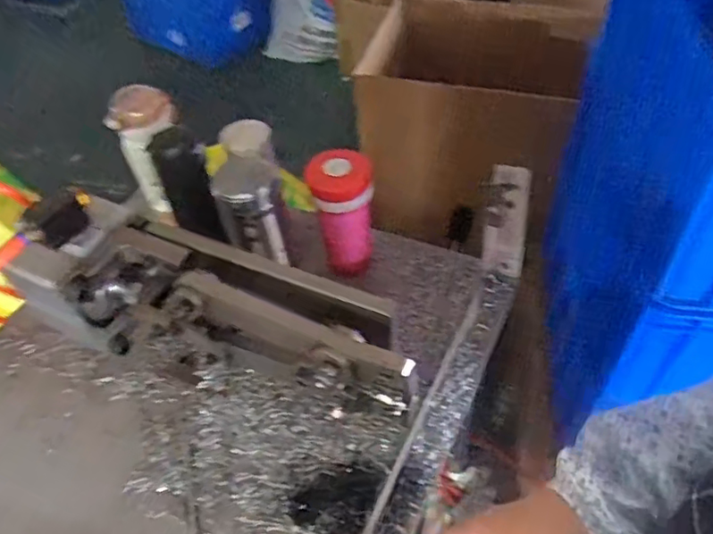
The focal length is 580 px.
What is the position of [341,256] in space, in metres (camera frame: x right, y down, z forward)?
(-0.019, -0.013, 0.762)

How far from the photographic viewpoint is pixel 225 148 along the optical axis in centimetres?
72.9

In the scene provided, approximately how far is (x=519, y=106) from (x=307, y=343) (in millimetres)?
897

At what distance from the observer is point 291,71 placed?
243.2 cm

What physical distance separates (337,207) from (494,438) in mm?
903

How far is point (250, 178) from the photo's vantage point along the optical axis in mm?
618

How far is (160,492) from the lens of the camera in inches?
24.25

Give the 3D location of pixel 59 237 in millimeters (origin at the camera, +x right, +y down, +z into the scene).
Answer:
(-285, -29, 558)

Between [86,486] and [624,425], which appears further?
[86,486]

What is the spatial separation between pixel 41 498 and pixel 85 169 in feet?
6.59

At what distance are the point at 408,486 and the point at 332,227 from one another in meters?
0.32

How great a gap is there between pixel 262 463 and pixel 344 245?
284 mm

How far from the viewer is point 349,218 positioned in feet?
2.38

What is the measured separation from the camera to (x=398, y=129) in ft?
4.76

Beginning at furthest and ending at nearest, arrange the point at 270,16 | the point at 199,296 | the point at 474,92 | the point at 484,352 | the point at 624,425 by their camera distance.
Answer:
the point at 270,16 → the point at 474,92 → the point at 484,352 → the point at 199,296 → the point at 624,425

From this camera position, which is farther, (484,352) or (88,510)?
(484,352)

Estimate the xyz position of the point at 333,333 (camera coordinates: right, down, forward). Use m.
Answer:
(-0.019, 0.056, 0.485)

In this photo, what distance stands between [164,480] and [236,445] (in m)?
0.08

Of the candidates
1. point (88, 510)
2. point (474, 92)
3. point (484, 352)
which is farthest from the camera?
point (474, 92)

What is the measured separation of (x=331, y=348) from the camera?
0.48m

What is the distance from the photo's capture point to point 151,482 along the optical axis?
62.4 centimetres

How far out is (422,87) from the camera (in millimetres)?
1252

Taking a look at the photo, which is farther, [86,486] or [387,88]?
[387,88]
